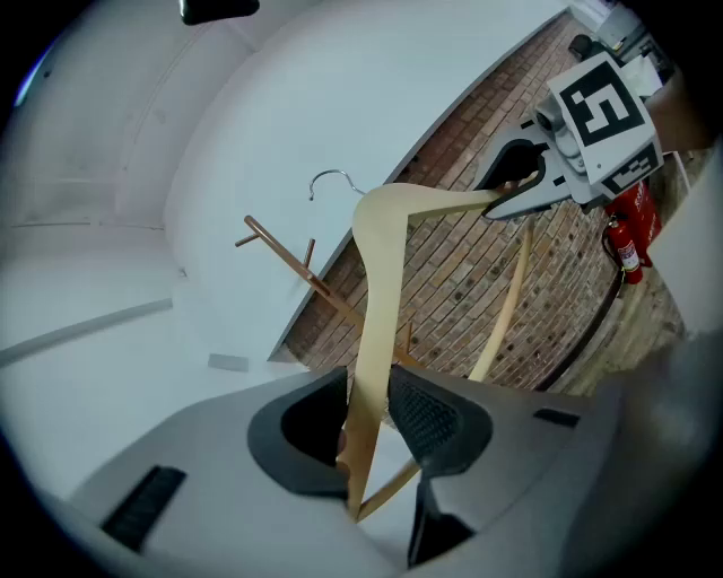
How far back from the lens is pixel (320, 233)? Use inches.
24 inches
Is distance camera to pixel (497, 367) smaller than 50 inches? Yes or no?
yes
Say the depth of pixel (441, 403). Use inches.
2 inches
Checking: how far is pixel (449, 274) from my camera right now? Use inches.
26 inches
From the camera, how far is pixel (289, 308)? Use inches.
27 inches
